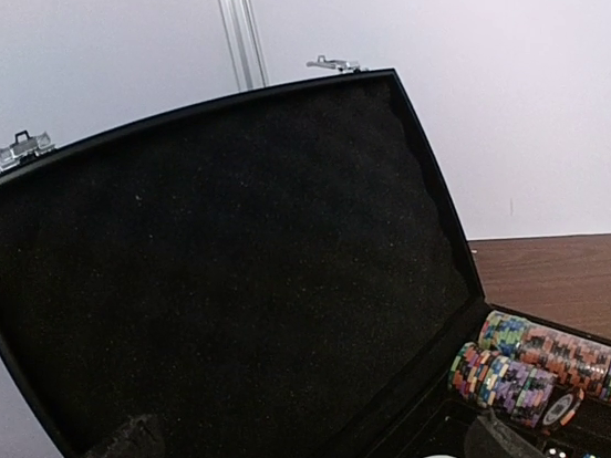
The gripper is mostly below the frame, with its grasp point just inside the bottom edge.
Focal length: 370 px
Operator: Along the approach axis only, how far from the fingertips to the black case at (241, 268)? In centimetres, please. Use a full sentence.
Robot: The approach-axis offset between the TCP and the black case at (241, 268) is 9.9 cm.
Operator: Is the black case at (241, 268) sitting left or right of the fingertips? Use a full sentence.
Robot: Relative to the end effector, the black case at (241, 268) falls on the left.
